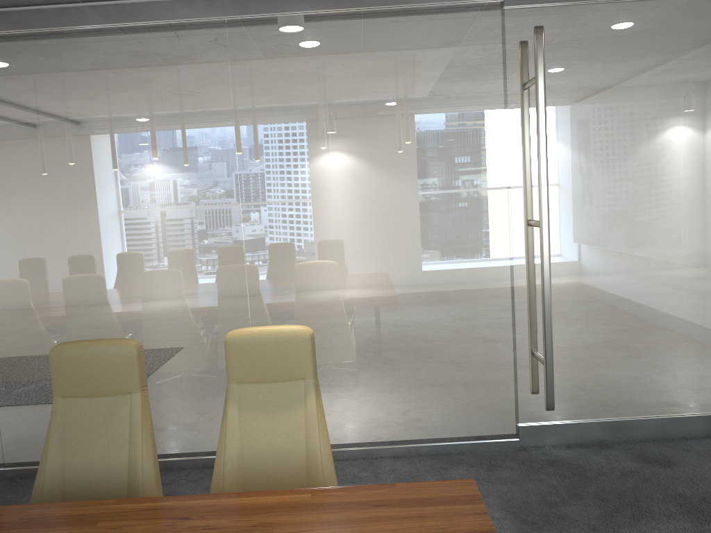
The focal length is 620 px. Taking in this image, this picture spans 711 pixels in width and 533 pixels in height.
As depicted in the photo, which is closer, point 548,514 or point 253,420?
point 253,420

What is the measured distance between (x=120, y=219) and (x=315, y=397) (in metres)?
2.46

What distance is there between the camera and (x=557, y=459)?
4532mm

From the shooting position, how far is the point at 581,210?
459 centimetres

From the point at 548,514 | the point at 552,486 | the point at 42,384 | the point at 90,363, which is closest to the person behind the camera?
the point at 90,363

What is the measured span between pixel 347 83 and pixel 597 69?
1823 millimetres

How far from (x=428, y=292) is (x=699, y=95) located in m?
2.44

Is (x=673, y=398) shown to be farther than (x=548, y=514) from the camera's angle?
Yes

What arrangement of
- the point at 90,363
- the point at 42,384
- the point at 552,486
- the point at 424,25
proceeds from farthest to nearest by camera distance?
the point at 42,384, the point at 424,25, the point at 552,486, the point at 90,363

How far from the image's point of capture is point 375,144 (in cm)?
451

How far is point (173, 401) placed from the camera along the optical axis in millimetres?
4722

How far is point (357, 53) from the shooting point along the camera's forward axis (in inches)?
175

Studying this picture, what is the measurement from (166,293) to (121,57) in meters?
1.75

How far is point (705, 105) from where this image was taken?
4.51 m

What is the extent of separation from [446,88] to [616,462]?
2964mm

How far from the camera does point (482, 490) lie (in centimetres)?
414

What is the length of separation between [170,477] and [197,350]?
0.98m

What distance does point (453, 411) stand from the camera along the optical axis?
4724 millimetres

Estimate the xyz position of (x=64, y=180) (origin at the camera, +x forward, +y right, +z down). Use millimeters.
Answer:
(4553, -2149, -634)

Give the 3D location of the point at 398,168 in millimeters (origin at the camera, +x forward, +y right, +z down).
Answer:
(4530, 314, -723)

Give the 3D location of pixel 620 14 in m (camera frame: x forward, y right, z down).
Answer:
(4.44, 1.91, -1.82)

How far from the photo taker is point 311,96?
448 cm

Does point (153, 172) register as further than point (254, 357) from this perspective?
Yes
